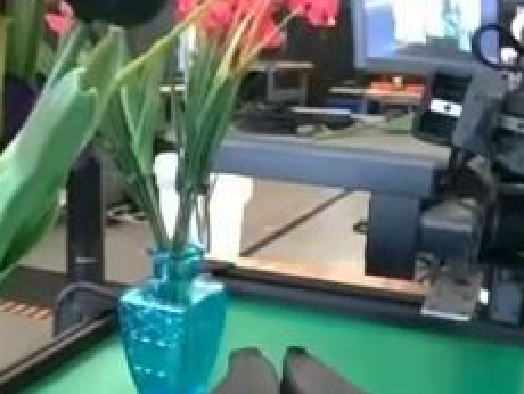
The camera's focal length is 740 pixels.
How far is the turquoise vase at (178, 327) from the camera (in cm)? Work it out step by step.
Real span: about 8.3 cm
Endpoints: (121, 327), (224, 327)
Span in pixels = 224 - 121 = 103 px
Distance from the camera = focal length * real span / span in pixels = 740 * 8.3 / 103 = 59.6 cm
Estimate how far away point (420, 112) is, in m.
0.621
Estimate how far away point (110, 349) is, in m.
0.697
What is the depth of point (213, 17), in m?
0.503
